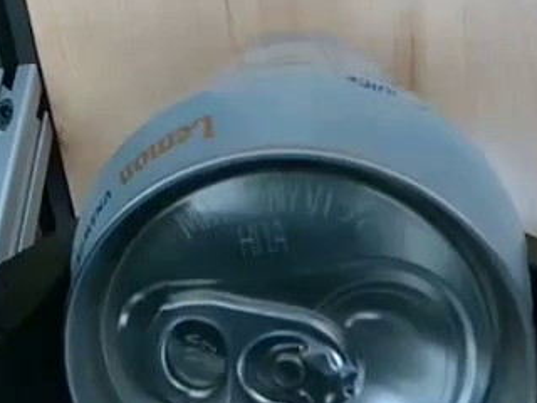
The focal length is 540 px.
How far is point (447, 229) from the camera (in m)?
0.065
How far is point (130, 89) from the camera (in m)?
0.185
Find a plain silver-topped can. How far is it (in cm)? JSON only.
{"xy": [302, 294], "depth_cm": 6.7}
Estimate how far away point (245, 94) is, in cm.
7.6
